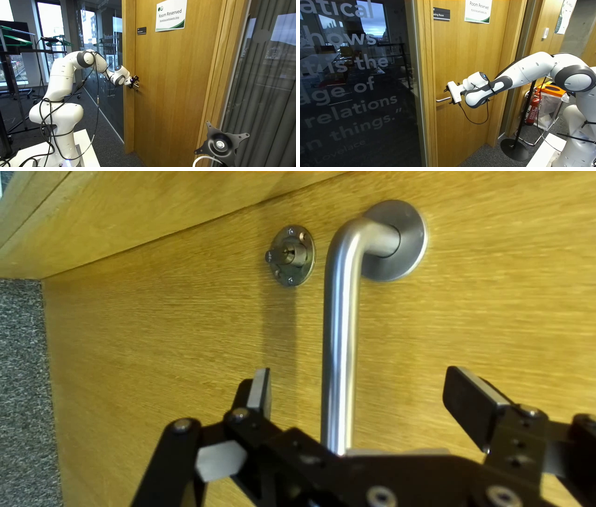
**Question:** What distance separates the silver lever handle near [339, 349] from the camera in cm? Tell me briefly.
**Answer:** It's roughly 17.2 cm from the lens.

**Question:** Distance from the silver lever handle near [339, 349] to point [174, 368] in cm? Tell me briefly.
**Answer:** About 31.8 cm.

**Question:** Which of the two, point [372, 237] or the round lock fitting near [293, 255], is further from the camera? Tell me briefly.
**Answer:** The round lock fitting near [293, 255].

**Question:** Can you tell how far point [464, 213] is from the camera in cm? Tell me briefly.
**Answer:** 17.7 cm or so.

**Question:** At what distance from the camera does point [440, 267] appear in cm? Tell me briefly.
**Answer:** 18.8 cm.

**Question:** Between point [455, 442] and point [174, 368], which is further from where the shot was taken? Tell me briefly.
**Answer:** It's point [174, 368].

**Question:** I want to know how far point [390, 187] is from the camera. (in cm) Tell me briefly.
**Answer:** Point [390, 187] sits about 20.4 cm away.

**Question:** Roughly how far is point [390, 187] from the round lock fitting near [293, 255] in the actual scene in cm? Tell me briefly.
**Answer:** I'd say 7.8 cm.

